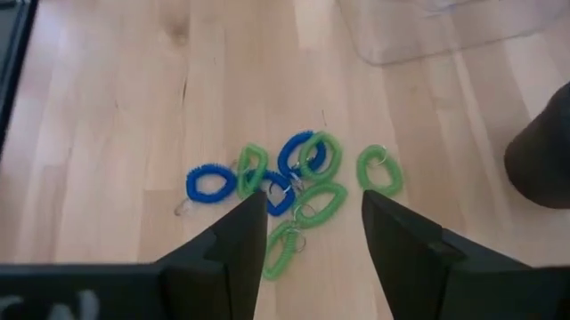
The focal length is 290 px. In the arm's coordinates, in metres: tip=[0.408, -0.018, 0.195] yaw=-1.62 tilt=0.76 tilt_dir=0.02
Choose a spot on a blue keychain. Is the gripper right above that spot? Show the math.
Blue keychain: pixel (304, 136)
Where the gripper would land: (308, 254)
Offset right in the image ≈ -0.001 m
Offset up in the image ≈ 0.121 m
Image right, in the arm's axes = (cos(yaw), sin(yaw)) = (cos(-1.62), sin(-1.62)) = (-0.049, -0.999)
Image up, in the arm's axes = (-sin(yaw), cos(yaw)) = (0.999, -0.049)
Move = offset right · image right + offset up · image up = -0.001 · (-0.049, -0.999) + 0.121 · (0.999, -0.049) = (0.121, -0.005) m
Goal = tip + move = (0.408, -0.018) + (0.121, -0.005) = (0.529, -0.023) m
Distance to move = √(0.121² + (-0.005)²) = 0.121 m
Lined up (within 0.02 m)? 0.121 ≥ 0.02, so no
